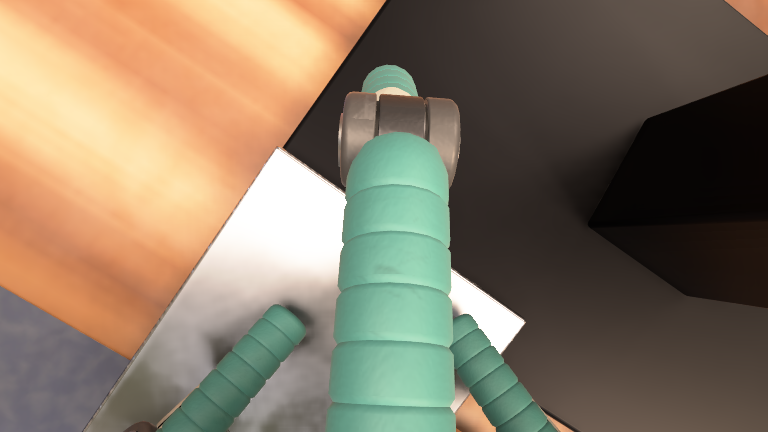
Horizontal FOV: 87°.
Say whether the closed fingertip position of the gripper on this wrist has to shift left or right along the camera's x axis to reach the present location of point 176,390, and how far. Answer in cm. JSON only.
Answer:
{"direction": "left", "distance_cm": 6.5}

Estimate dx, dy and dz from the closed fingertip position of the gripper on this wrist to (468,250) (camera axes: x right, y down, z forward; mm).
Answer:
(32, 0, 10)

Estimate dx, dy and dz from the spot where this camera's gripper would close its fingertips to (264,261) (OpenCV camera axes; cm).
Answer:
(-3.5, 0.2, -0.3)

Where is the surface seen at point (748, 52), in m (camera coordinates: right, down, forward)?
(0.149, -0.067, 0.165)

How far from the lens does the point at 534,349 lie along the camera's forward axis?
142 mm

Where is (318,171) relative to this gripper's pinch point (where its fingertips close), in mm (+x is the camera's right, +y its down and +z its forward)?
(-19, -27, 3)

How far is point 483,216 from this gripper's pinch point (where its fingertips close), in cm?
4.1

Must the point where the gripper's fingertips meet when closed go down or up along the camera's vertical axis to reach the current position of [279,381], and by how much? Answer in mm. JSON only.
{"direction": "down", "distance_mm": 43}

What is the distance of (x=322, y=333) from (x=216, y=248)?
0.043 m

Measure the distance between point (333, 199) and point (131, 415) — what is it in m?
0.098

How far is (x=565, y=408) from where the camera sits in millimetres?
143

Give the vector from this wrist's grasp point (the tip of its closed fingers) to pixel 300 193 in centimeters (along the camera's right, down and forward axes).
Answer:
(-2.3, -1.9, -0.5)

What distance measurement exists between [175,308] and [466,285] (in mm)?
94

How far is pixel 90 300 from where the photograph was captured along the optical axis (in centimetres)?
13.4

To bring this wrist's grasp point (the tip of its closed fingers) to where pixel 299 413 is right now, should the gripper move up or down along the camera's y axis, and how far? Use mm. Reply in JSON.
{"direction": "down", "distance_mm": 54}

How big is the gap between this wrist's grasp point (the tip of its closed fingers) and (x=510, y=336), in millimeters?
53

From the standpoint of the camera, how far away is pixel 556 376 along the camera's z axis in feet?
0.469

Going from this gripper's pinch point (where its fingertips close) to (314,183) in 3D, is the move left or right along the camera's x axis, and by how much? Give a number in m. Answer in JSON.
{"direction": "left", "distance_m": 0.019}

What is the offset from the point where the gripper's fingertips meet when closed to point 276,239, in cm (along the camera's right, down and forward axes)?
(-3.1, -0.5, -0.3)

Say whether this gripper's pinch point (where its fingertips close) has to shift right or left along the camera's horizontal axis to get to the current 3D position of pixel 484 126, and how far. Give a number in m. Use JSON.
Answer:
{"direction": "right", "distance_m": 0.039}
